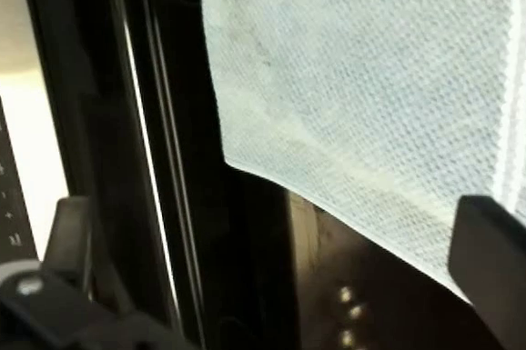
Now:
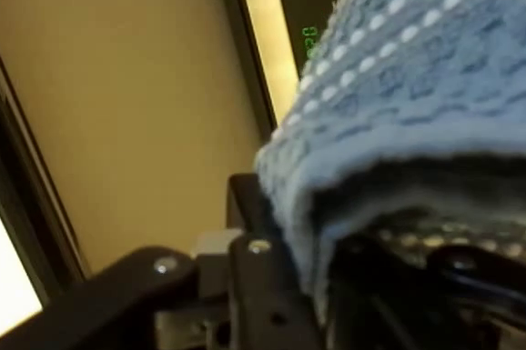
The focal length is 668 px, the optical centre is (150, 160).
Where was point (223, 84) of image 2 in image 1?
out of view
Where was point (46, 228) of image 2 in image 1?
out of view
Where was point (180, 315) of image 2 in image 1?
on the gripper
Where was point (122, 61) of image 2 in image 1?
out of view
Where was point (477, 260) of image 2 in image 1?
on the gripper
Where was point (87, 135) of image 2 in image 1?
out of view
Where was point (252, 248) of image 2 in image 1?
on the gripper
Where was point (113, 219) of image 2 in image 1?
out of view
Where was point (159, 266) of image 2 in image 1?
on the gripper
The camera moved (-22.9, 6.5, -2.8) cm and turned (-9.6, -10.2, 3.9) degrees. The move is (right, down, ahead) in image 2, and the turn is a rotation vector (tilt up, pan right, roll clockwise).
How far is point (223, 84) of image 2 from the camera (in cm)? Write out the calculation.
Match in image 1: out of view, so can't triangulate
Estimated depth ≈ 79.3 cm
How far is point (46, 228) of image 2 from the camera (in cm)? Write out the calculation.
Match in image 1: out of view, so can't triangulate
Estimated depth ≈ 48.3 cm
